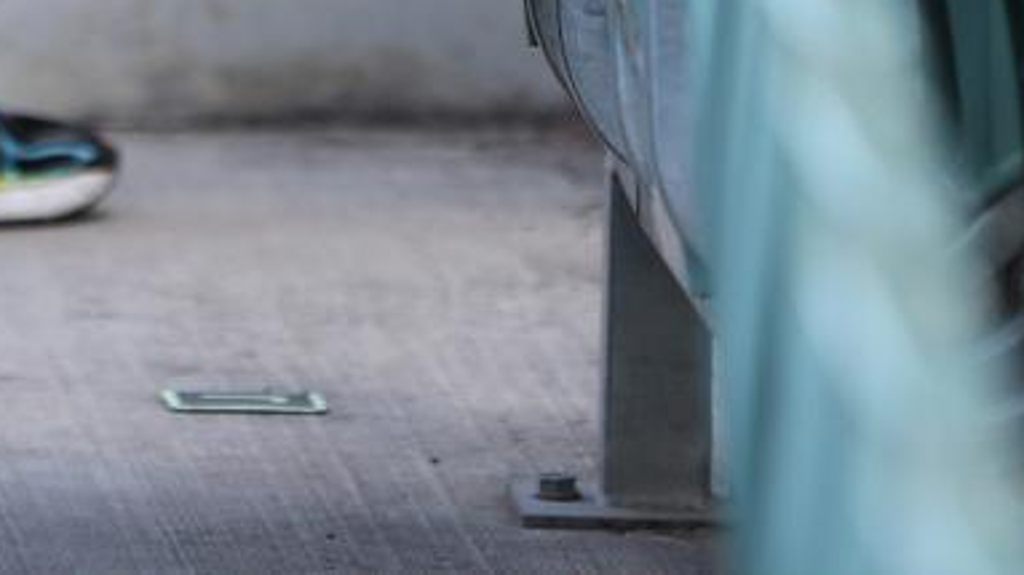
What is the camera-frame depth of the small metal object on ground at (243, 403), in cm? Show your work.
Opposite edges: (160, 401), (328, 404)
Real size across the view ≈ 7.7 cm
Apparent size = √((328 − 160)² + (404 − 401)²) = 168 px
Focal length ≈ 18660 px
Depth = focal length × real size ÷ apparent size = 18660 × 7.7 ÷ 168 = 855.2 cm
